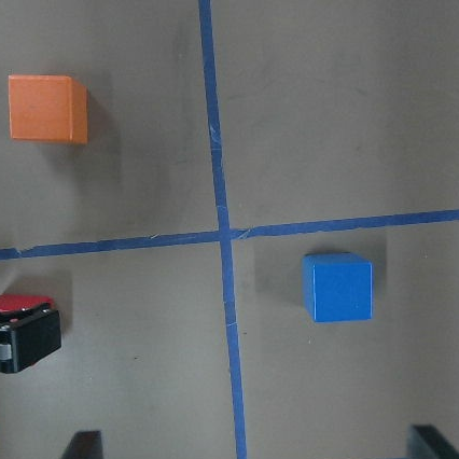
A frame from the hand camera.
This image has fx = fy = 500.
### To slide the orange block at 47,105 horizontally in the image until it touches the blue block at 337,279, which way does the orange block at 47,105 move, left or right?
right

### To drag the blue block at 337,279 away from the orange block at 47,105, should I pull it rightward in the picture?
yes

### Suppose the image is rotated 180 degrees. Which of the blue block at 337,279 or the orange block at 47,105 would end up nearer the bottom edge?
the orange block

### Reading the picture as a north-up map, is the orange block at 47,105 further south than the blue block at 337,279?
no

